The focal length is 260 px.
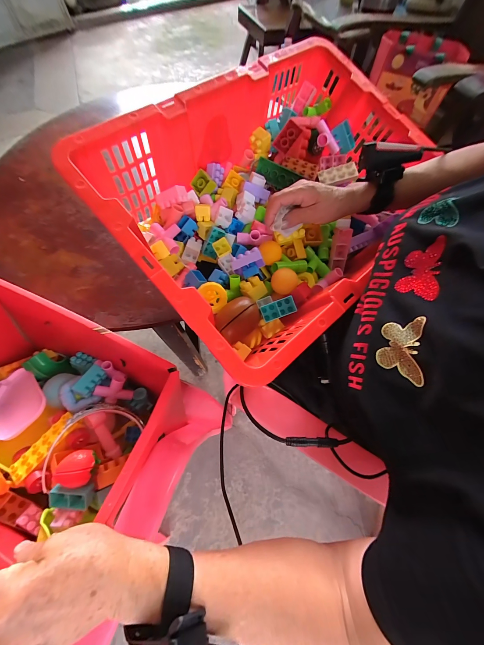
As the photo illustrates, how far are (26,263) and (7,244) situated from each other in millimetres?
64

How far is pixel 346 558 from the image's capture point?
0.818 feet

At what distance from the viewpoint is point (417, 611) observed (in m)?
0.17

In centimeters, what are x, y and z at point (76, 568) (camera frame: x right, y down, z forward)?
(-12.0, 17.9, 18.7)

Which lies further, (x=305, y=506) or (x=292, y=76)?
(x=305, y=506)

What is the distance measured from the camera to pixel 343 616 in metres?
0.22

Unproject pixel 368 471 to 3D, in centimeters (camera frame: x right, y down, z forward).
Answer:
(14.3, 16.9, 29.2)

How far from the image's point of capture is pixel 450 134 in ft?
2.76

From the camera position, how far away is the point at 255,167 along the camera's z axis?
45.6cm

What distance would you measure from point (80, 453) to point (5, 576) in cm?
17.5

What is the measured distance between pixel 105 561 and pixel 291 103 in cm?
66.0

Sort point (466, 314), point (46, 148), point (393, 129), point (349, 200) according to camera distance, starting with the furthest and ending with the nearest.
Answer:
point (46, 148) → point (393, 129) → point (349, 200) → point (466, 314)

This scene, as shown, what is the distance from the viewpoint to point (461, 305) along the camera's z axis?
19.4 centimetres

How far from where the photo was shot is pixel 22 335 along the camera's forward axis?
48.4 centimetres

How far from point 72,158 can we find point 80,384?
29.8 cm

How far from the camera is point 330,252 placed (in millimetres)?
424

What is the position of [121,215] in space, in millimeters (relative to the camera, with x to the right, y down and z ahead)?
(-130, -115, 278)

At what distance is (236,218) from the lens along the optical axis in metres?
0.42

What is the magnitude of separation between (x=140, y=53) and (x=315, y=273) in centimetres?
228.5

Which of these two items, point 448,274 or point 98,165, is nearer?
point 448,274

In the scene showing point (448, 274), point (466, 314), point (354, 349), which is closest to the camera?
point (466, 314)

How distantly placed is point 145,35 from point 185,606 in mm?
2809

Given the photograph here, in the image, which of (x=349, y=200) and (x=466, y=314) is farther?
(x=349, y=200)
